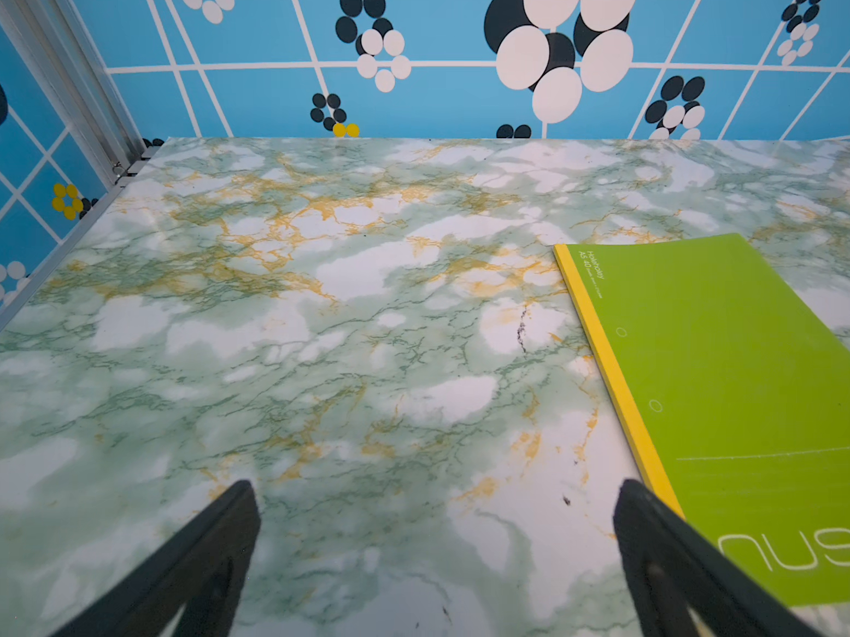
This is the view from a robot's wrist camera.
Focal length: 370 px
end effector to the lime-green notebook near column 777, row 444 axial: 76 mm.
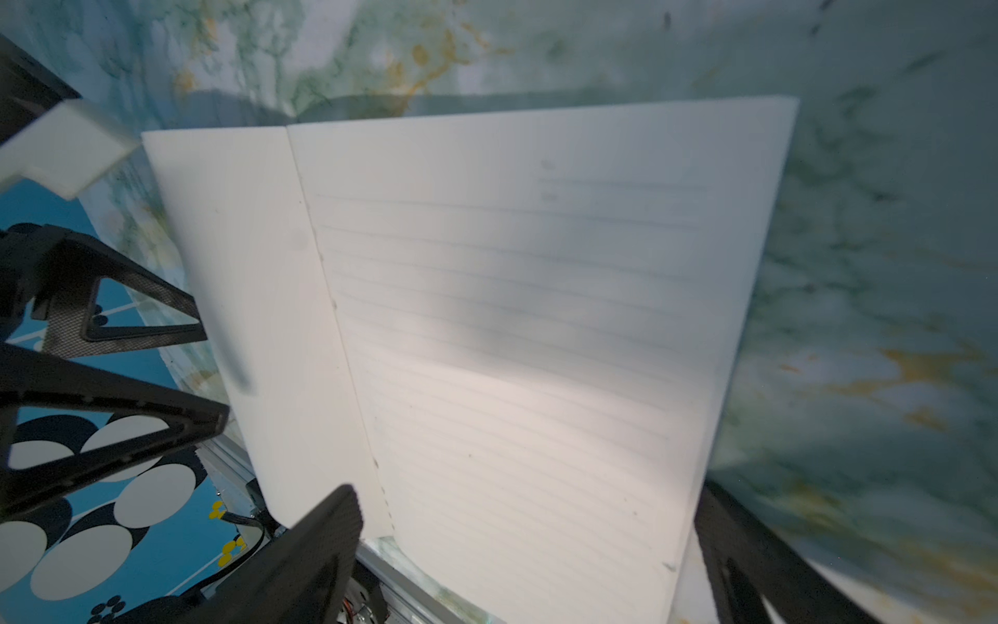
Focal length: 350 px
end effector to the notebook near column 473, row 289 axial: 33 mm.
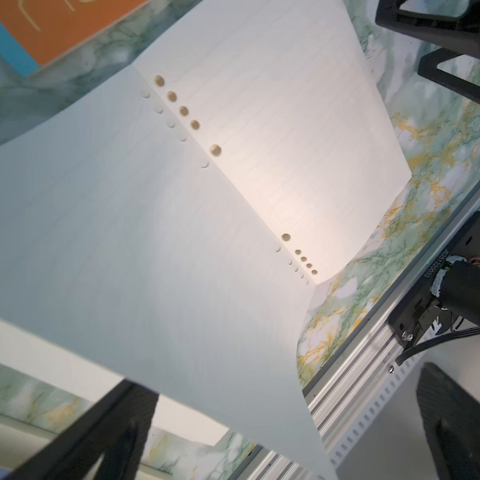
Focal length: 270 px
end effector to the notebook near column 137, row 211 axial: 94 mm.
